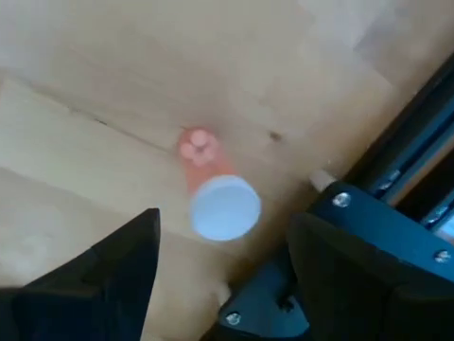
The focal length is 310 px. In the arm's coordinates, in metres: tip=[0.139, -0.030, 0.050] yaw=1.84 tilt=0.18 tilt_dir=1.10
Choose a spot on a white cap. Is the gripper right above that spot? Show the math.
White cap: pixel (212, 193)
Going straight down, the gripper lands at: (223, 212)
Error right in the image ~ -0.005 m
Error up in the image ~ 0.008 m
Image right, in the arm's axes = (cos(yaw), sin(yaw)) = (cos(1.84), sin(1.84)) = (-0.266, 0.964)
Image up, in the arm's axes = (-sin(yaw), cos(yaw)) = (-0.964, -0.266)
Move = error right * image right + error up * image up = -0.005 * (-0.266, 0.964) + 0.008 * (-0.964, -0.266) = (-0.006, -0.007) m
New position = tip + move = (0.139, -0.030) + (-0.006, -0.007) = (0.133, -0.037) m
Distance to move = sqrt((-0.006)**2 + (-0.007)**2) = 0.009 m
Lined up (within 0.02 m)? 0.009 < 0.02, so yes
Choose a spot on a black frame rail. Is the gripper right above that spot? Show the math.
Black frame rail: pixel (425, 142)
Going straight down, the gripper lands at: (223, 212)
Error right in the image ~ 0.127 m
Error up in the image ~ 0.001 m
Image right, in the arm's axes = (cos(yaw), sin(yaw)) = (cos(1.84), sin(1.84)) = (-0.266, 0.964)
Image up, in the arm's axes = (-sin(yaw), cos(yaw)) = (-0.964, -0.266)
Move = error right * image right + error up * image up = 0.127 * (-0.266, 0.964) + 0.001 * (-0.964, -0.266) = (-0.035, 0.122) m
New position = tip + move = (0.139, -0.030) + (-0.035, 0.122) = (0.104, 0.092) m
Distance to move = sqrt((-0.035)**2 + 0.122**2) = 0.127 m
Lined up (within 0.02 m)? 0.127 >= 0.02, so no
